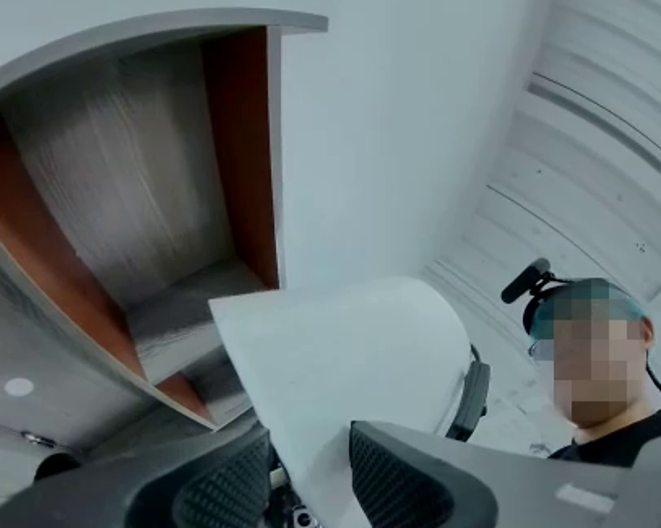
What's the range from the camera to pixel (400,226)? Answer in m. 0.847 m
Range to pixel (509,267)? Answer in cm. 148.5 cm
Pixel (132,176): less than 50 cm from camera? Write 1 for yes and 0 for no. 1
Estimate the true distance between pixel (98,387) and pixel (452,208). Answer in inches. 55.0 in
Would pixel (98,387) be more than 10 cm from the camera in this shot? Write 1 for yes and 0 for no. 1
